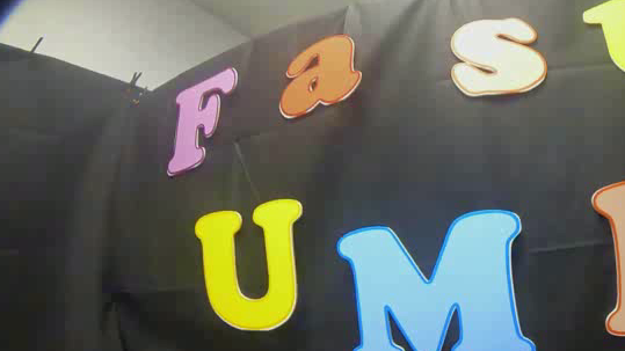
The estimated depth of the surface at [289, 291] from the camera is 0.692 m.
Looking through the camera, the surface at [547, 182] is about 0.507 m away.
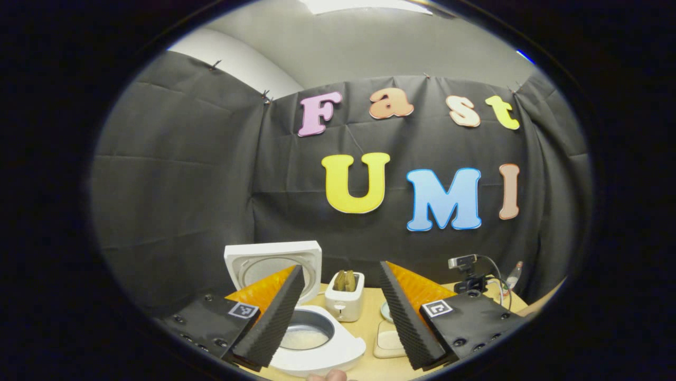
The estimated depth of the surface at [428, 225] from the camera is 0.685 m.
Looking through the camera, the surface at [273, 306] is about 0.076 m away.
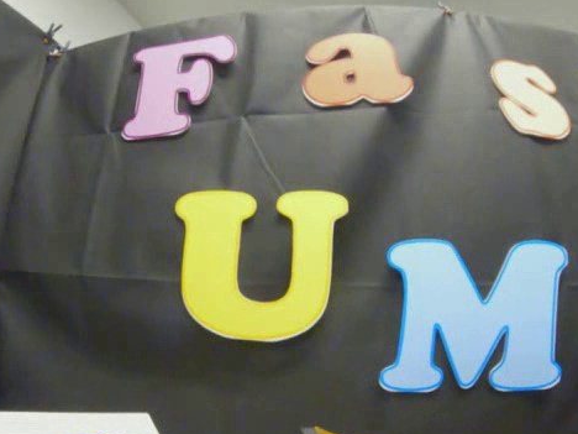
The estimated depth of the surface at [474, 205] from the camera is 0.726 m.
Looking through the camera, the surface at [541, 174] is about 0.726 m away.
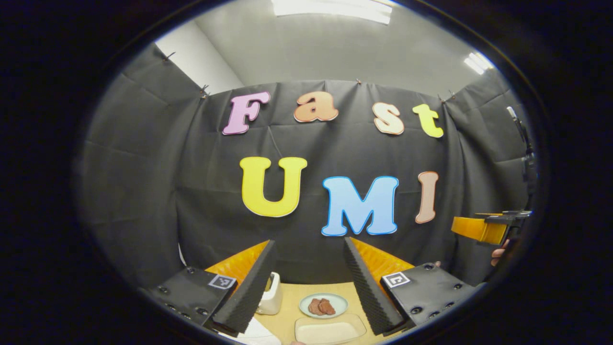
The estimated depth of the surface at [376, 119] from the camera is 0.742 m.
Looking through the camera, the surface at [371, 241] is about 0.634 m away.
